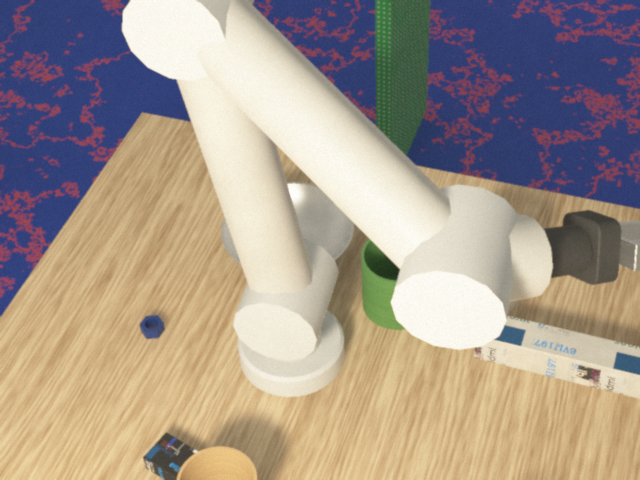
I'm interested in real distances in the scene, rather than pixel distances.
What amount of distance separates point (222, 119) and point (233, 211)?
119 mm

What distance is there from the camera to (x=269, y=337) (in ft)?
4.10

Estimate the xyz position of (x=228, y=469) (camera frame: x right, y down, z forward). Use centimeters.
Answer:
(-9.5, 23.9, 118.6)

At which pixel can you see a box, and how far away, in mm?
(167, 457), 1230 mm

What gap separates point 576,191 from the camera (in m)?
2.87

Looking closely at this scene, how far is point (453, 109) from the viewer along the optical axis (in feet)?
10.23

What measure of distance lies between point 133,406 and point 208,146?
37.2cm

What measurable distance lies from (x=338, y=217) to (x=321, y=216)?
2.8 centimetres

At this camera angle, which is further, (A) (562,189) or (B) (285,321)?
(A) (562,189)

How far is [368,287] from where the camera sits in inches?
52.97

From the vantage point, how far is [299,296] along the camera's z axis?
4.011 feet

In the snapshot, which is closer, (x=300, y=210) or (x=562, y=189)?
(x=300, y=210)

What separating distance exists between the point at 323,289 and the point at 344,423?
15.6cm

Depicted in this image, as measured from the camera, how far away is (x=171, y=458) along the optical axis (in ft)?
4.03

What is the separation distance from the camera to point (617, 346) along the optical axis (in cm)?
129.0

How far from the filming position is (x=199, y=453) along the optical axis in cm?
116.6

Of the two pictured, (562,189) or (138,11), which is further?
(562,189)

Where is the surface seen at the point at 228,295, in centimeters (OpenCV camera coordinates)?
(-11.4, 6.9, 142.1)
